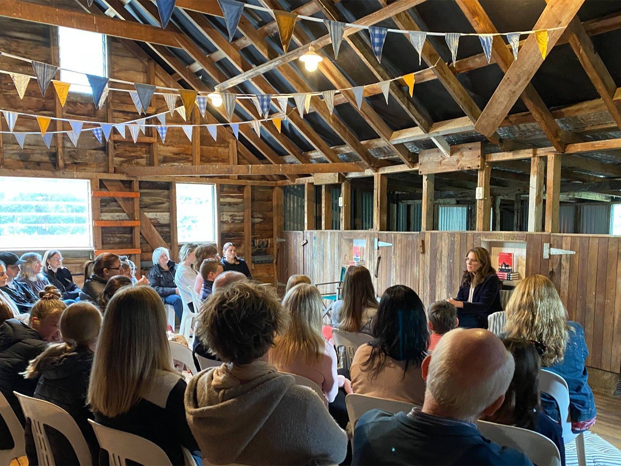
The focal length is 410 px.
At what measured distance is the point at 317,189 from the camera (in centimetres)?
870

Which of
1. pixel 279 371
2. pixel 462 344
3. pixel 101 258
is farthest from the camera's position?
pixel 101 258

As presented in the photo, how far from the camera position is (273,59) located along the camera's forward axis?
485 cm

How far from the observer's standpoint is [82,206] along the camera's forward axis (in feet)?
22.6

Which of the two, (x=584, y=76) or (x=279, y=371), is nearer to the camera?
(x=279, y=371)

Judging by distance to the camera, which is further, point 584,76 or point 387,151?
point 387,151

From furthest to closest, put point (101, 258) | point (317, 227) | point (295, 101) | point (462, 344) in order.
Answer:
point (317, 227) > point (295, 101) > point (101, 258) > point (462, 344)

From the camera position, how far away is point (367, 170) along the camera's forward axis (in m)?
6.51

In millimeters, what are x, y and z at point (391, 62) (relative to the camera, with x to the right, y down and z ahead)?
(933, -1976, 4716)

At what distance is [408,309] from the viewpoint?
6.60 feet

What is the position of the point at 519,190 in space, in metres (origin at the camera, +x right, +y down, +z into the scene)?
(3.94, -0.80, 7.72)

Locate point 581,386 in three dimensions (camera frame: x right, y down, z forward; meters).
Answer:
(1.54, 0.87, 2.32)

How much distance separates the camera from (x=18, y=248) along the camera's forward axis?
637cm

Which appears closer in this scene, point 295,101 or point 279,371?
point 279,371

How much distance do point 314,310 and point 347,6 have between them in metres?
3.49

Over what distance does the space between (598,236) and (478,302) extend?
4.30 feet

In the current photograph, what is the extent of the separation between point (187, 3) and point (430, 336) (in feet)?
13.0

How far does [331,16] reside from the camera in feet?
14.0

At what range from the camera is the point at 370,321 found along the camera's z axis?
9.05 feet

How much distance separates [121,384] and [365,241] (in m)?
5.54

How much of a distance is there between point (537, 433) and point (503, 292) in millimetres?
3728

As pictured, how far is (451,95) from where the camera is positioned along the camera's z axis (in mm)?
4508

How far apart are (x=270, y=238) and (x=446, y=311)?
6.37m
